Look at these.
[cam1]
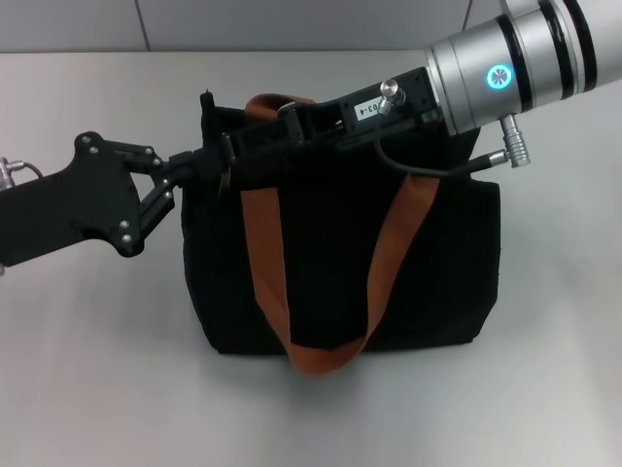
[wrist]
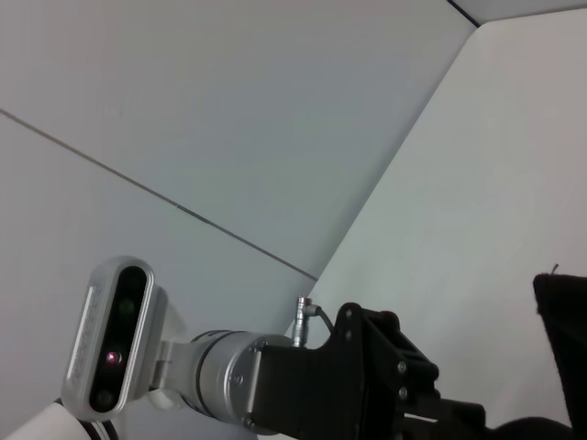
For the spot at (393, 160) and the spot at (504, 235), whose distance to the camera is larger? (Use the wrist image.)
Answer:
the spot at (393, 160)
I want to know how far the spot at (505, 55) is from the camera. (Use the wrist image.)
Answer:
65.7 cm
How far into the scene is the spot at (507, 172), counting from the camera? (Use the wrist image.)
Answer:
54.8 cm
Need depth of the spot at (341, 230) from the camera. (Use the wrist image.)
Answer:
78.2 cm
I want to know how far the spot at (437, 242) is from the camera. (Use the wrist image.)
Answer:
58.6 cm
